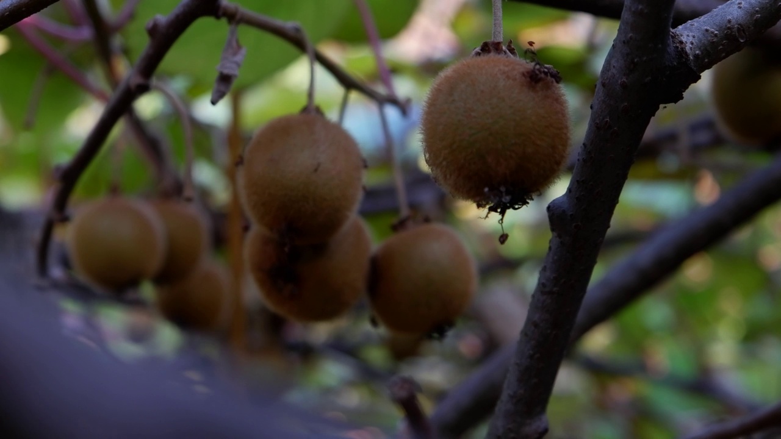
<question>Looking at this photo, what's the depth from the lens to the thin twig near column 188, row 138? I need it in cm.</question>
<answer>53.6 cm.</answer>
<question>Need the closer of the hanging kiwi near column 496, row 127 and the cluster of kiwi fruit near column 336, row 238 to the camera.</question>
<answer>Should be the hanging kiwi.</answer>
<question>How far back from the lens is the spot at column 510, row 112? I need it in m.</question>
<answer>0.413 m, roughly.</answer>
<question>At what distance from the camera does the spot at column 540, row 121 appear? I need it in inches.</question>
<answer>About 16.3 in.</answer>
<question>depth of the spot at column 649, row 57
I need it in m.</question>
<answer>Maybe 0.377 m.</answer>
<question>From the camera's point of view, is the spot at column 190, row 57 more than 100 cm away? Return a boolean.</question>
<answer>False</answer>
